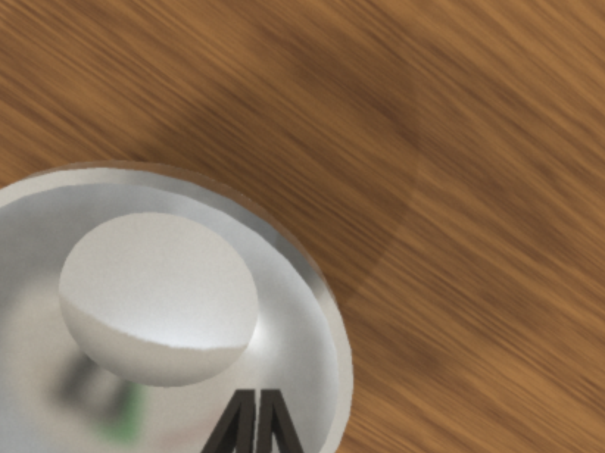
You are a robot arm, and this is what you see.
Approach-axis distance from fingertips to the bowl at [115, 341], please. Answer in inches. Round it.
2 in
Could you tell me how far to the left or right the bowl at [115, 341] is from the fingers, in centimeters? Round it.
Left: 4 cm
